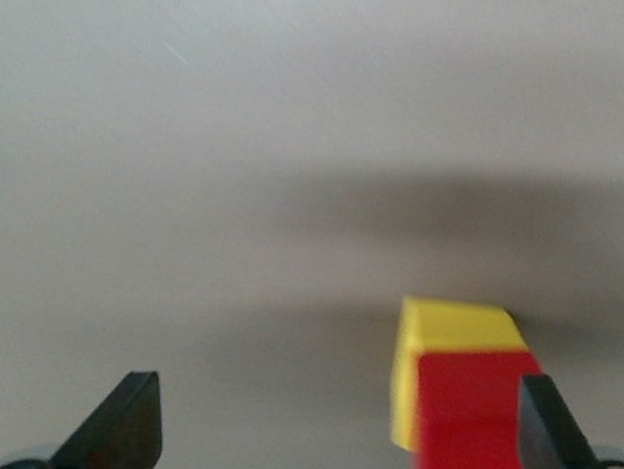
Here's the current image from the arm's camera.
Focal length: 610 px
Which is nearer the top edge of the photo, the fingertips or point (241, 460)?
The fingertips
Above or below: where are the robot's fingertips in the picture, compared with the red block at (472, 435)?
Above
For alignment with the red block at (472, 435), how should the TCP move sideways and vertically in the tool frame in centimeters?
4.1 centimetres to the right and 3.3 centimetres down
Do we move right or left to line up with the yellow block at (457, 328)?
Right
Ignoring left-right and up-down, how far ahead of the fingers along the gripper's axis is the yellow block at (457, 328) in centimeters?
9.9 centimetres
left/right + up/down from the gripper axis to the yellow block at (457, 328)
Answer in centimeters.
4.4 centimetres to the right and 2.1 centimetres down
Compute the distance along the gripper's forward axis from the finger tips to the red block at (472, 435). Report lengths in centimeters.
3.3 centimetres
